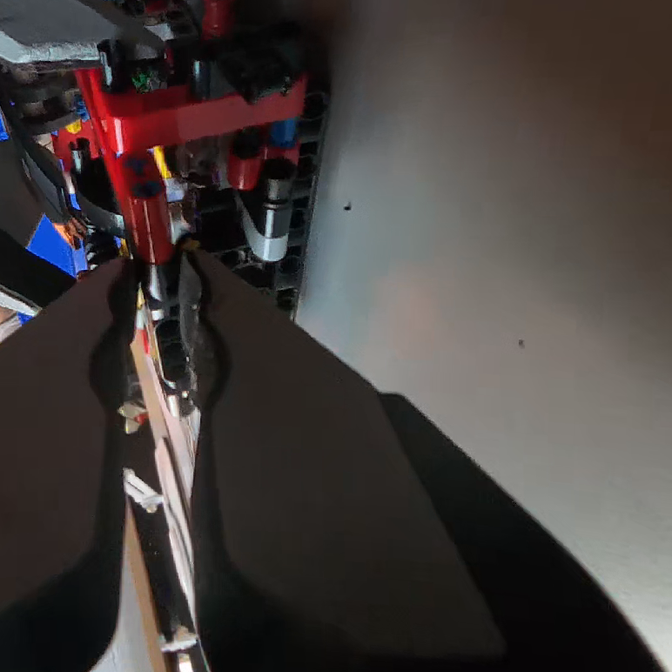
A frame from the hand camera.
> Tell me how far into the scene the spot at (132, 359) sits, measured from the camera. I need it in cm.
73.1 cm
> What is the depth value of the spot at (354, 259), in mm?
156 mm
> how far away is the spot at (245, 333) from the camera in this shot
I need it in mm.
106 mm
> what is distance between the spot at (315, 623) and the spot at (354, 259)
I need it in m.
0.098 m
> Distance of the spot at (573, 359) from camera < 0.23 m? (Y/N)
Y
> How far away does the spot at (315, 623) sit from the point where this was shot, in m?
0.068 m
